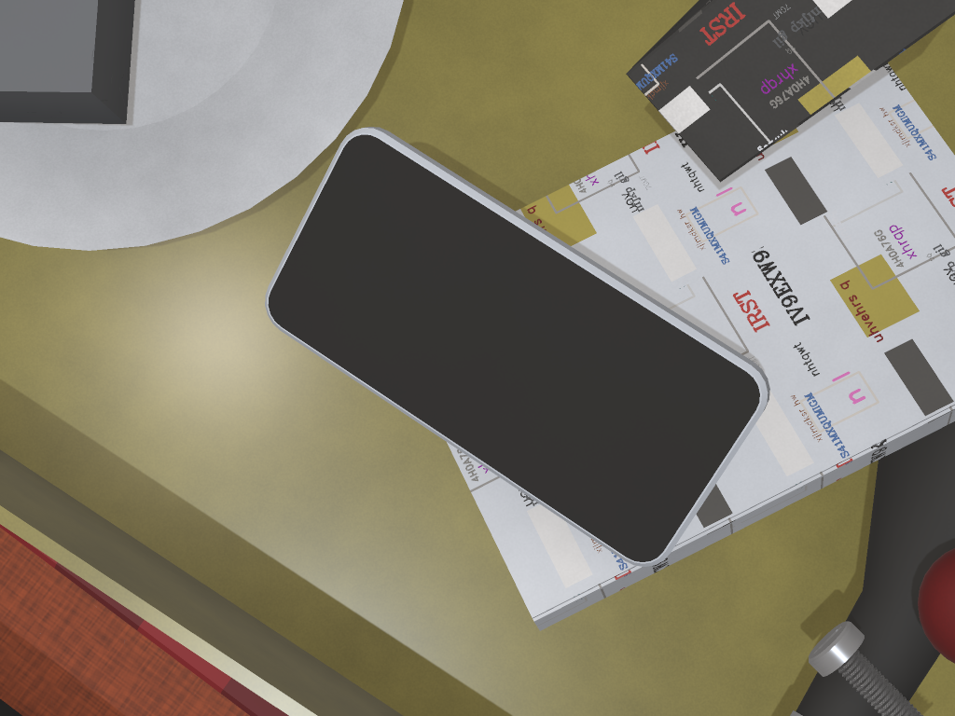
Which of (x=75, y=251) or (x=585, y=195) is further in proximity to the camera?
(x=75, y=251)

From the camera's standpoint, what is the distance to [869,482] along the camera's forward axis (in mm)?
557

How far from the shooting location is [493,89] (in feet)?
1.879

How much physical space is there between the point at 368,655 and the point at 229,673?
122 mm

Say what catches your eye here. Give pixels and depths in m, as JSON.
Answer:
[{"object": "phone", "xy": [514, 347], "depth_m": 0.465}]

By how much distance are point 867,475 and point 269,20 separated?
0.912 feet

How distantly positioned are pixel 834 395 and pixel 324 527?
189mm

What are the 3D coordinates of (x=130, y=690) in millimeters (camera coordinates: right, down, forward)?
(-325, 311, 1428)

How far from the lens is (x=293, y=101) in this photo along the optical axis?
0.557 metres

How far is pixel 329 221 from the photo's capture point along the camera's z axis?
47.6cm

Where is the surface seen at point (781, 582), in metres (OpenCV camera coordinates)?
(0.110, 0.081, 0.553)

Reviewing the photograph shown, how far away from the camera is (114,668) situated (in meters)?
1.430

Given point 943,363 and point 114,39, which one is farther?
point 114,39

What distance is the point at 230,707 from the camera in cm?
142.7

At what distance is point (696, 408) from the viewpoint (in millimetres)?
450

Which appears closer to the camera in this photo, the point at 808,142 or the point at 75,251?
the point at 808,142

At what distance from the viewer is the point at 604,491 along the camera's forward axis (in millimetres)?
465

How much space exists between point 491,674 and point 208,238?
190 millimetres
